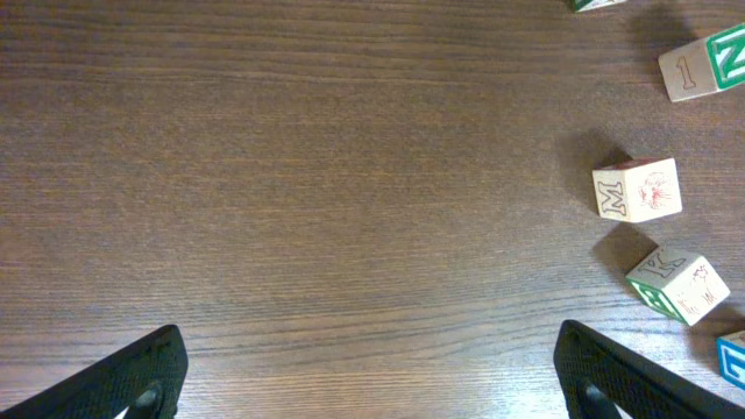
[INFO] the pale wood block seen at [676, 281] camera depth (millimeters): 212
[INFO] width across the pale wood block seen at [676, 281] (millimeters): 41
